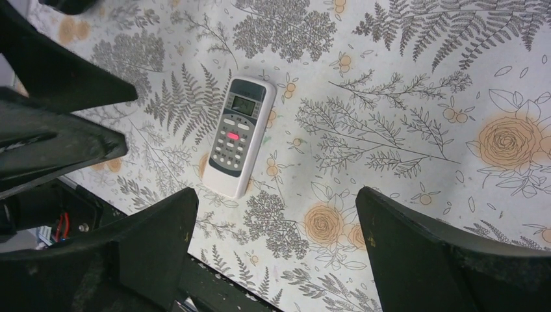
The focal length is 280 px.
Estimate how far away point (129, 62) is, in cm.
39.6
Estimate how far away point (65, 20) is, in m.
0.456
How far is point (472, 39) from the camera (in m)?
0.233
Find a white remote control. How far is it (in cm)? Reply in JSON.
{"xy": [251, 93], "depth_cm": 29.8}
